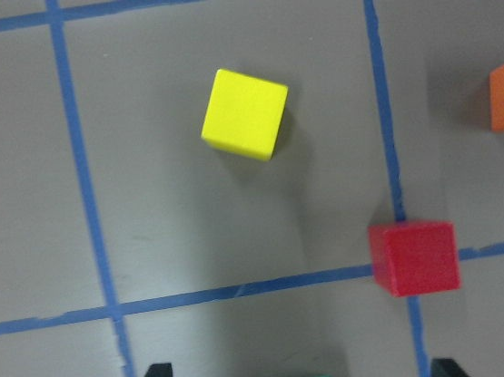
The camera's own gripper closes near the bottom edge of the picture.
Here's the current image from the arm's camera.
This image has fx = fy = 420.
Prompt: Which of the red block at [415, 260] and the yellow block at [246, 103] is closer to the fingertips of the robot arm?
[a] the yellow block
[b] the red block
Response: [b] the red block

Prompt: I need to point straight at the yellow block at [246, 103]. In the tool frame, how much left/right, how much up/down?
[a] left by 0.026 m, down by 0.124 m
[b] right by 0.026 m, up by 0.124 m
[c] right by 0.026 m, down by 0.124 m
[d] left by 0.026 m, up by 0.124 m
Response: [d] left by 0.026 m, up by 0.124 m

